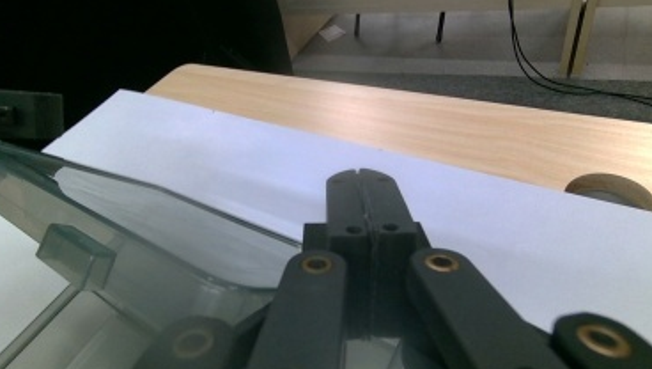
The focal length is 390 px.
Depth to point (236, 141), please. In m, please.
0.363 m
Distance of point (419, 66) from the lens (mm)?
1595 mm
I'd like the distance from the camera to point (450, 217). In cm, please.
24.9 cm
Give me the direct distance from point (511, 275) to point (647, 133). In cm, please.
17.3 cm
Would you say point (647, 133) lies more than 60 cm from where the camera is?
no
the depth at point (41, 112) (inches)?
7.8 in
